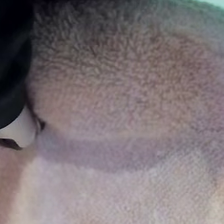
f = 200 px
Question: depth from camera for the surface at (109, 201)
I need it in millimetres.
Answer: roughly 104mm

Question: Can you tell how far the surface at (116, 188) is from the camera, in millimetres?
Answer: roughly 103mm

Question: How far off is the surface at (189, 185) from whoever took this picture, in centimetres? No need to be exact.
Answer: roughly 11cm

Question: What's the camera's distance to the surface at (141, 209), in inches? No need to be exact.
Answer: roughly 4in

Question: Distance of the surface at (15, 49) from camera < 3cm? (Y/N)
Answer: N

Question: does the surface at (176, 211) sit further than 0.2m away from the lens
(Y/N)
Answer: N

